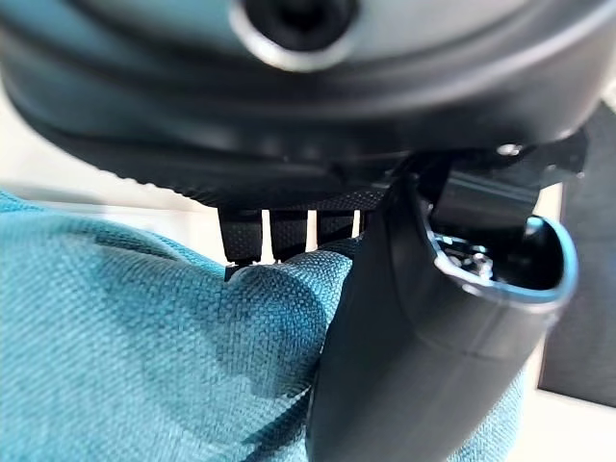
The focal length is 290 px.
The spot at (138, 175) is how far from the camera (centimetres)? 8.1 centimetres from the camera.
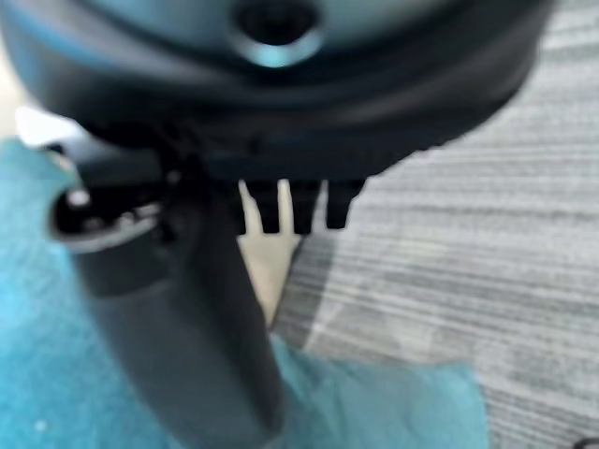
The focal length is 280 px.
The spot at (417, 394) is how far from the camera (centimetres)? 25.0 centimetres from the camera.
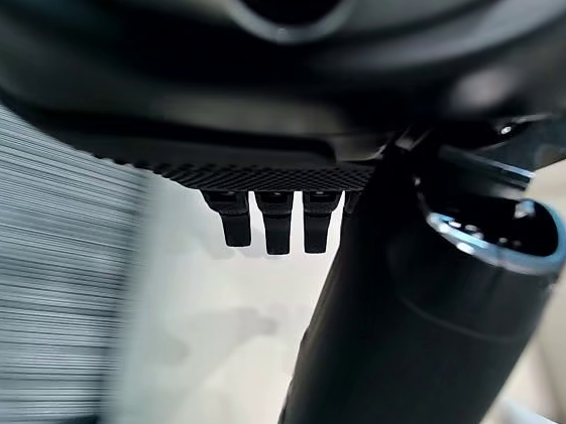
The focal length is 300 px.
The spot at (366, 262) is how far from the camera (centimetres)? 7.1 centimetres from the camera.
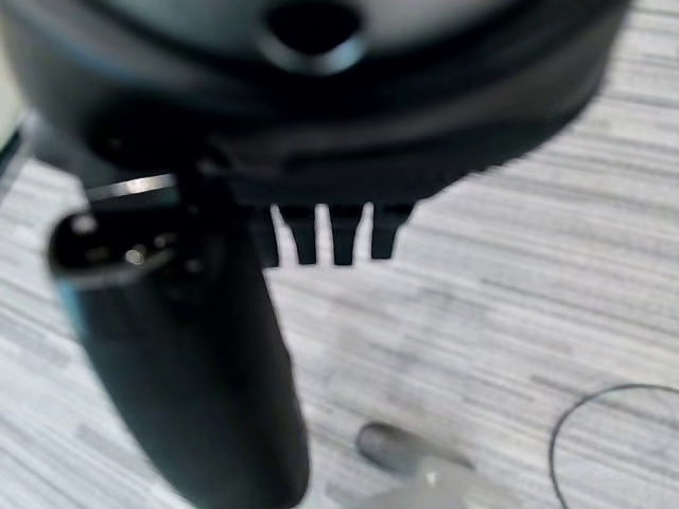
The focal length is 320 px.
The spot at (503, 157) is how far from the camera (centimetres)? 6.6 centimetres from the camera.
